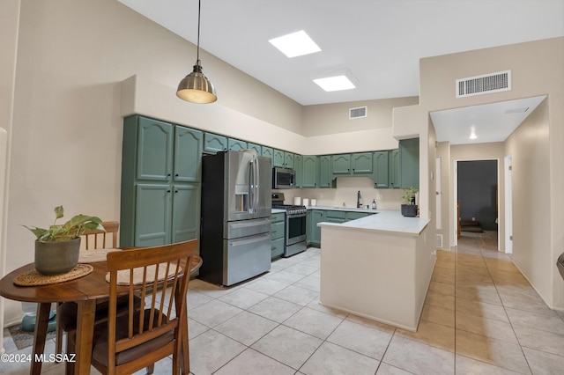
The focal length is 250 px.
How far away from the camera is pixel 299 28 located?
126 inches

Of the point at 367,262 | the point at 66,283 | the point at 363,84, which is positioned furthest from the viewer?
the point at 363,84

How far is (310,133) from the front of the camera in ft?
20.7

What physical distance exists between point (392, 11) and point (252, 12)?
1.58 meters

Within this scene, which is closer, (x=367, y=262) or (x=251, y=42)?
(x=367, y=262)

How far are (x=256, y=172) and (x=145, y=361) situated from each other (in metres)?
2.64

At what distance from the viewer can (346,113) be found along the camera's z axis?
19.0 ft

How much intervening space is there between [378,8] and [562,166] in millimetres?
2698

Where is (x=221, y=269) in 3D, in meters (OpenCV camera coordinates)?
(-0.79, 1.08, 3.30)

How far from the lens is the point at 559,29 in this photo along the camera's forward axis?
2902mm

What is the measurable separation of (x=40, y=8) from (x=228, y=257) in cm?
320

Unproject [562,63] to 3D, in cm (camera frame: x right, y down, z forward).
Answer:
(318, -140, 287)

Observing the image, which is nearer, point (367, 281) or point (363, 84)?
point (367, 281)

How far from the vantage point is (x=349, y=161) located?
5492 mm

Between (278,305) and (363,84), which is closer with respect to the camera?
(278,305)

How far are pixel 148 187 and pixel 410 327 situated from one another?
10.1 feet

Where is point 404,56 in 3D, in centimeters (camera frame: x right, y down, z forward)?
(181, -194, 374)

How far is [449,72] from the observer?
346cm

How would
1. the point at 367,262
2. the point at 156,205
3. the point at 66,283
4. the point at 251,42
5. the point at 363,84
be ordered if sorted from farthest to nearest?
the point at 363,84 → the point at 251,42 → the point at 156,205 → the point at 367,262 → the point at 66,283

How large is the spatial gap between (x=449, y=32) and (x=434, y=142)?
180 centimetres

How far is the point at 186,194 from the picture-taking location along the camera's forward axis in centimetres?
338

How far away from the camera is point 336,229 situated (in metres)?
2.71

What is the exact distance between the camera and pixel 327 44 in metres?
3.52
